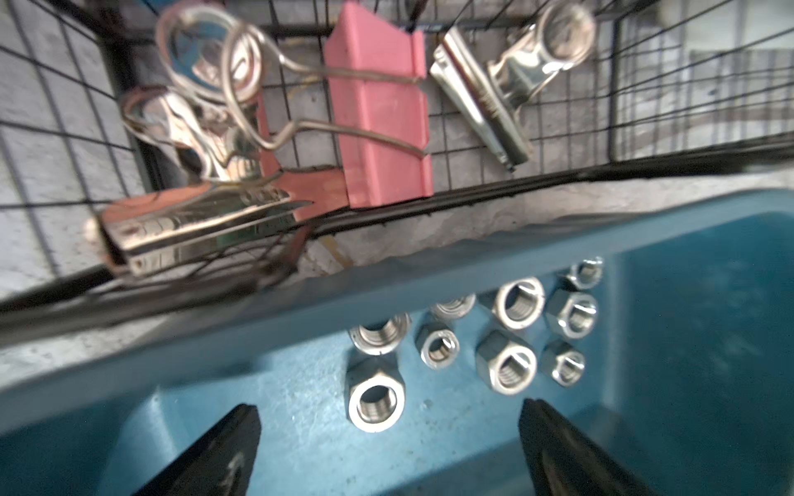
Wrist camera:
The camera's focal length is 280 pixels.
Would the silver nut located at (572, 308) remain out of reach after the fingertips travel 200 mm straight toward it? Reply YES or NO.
NO
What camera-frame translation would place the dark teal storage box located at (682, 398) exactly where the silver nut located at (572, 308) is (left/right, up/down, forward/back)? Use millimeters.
left: 38 mm, up: 33 mm, forward: 15 mm
